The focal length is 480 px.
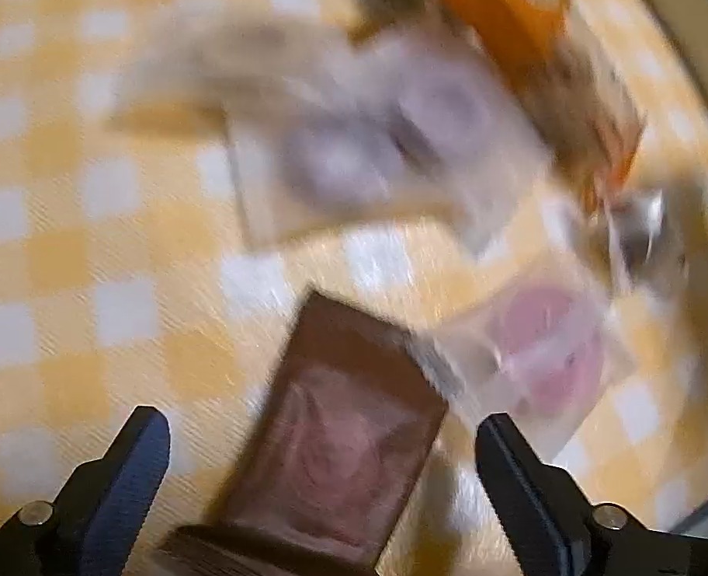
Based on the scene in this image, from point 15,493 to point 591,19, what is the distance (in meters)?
0.389

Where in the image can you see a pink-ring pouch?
[539, 346]

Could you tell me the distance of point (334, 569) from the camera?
14.9cm

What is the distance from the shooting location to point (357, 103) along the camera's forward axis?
20.8 cm

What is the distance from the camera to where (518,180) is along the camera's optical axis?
0.212 metres

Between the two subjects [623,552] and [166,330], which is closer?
[623,552]

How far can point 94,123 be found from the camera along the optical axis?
0.186 metres

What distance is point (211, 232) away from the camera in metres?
0.183

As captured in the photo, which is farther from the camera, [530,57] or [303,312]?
[530,57]

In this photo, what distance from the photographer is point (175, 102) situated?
0.195 metres

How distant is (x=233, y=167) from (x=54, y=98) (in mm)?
96

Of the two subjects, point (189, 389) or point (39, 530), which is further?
point (189, 389)

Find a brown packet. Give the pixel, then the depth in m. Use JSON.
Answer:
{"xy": [329, 478], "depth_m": 0.158}

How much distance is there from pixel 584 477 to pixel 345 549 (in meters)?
0.098

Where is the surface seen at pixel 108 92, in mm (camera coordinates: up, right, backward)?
(89, -109, -191)

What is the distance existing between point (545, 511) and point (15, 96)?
25.4cm

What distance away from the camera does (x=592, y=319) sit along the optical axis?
197mm

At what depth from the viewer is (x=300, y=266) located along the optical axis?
184 millimetres

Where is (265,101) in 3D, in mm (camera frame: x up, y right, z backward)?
(80, -37, -202)
